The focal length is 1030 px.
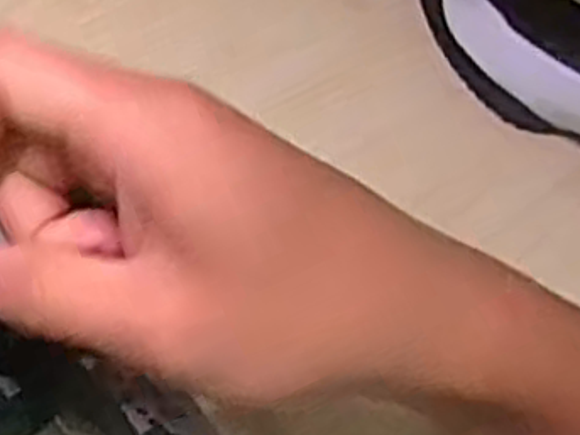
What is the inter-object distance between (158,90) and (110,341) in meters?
0.056

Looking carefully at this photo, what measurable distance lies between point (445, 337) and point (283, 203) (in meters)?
0.045

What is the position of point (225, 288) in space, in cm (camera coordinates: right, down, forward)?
(-1.4, 1.5, 22.2)

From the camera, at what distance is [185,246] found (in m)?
0.222

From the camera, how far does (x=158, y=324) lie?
22.4cm

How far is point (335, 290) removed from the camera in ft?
0.739

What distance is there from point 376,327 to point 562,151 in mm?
221

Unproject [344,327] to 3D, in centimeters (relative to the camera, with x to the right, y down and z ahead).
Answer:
(1.1, 2.4, 22.6)

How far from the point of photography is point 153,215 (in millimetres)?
223

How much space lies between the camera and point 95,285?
0.228 meters

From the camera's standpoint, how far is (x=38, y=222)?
0.245m

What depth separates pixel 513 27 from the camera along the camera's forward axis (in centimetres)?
43.0

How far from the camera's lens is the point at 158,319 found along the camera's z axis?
223mm

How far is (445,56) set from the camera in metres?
0.450

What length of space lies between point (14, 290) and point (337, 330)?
7.4cm

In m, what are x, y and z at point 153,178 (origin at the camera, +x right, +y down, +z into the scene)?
(-0.030, -0.008, 0.221)

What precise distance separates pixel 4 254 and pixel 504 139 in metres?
0.248
